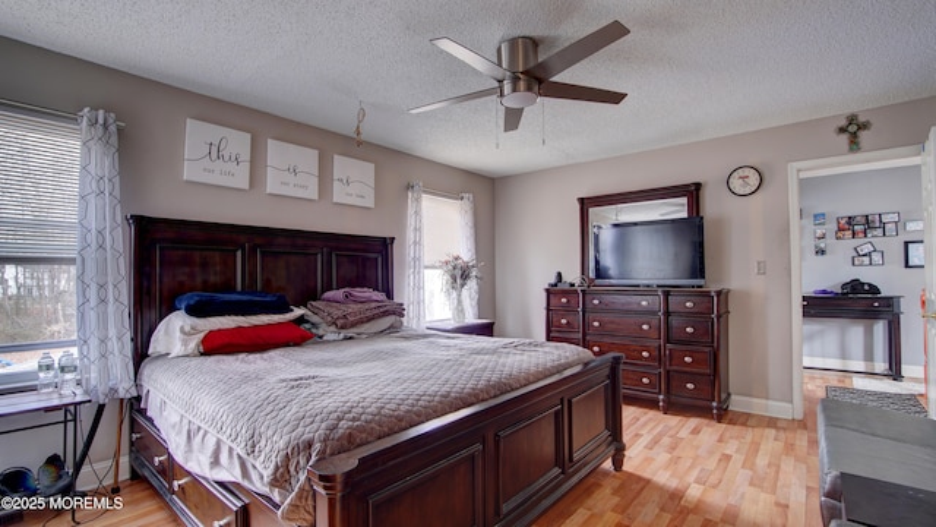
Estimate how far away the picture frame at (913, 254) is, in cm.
498.8
